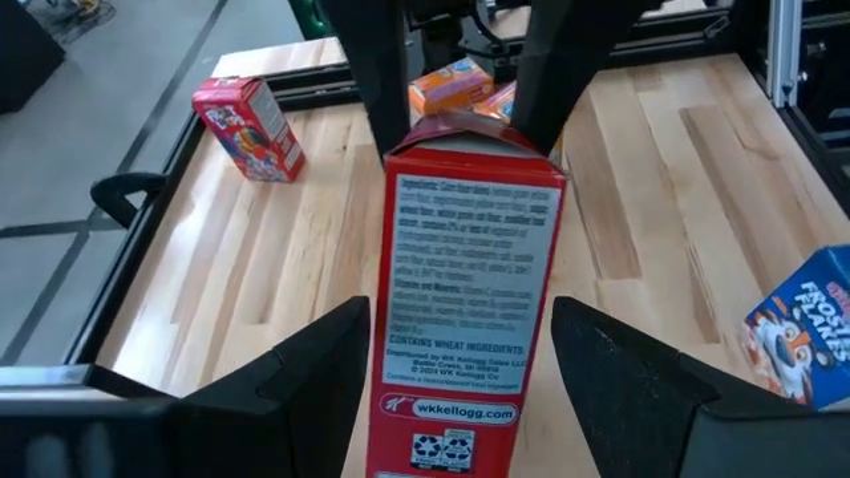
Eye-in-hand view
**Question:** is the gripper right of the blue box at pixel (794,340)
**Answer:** Nope.

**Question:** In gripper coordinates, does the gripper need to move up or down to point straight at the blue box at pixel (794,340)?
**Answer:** Down.

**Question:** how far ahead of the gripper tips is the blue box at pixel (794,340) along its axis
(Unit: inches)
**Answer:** 5.6 in.

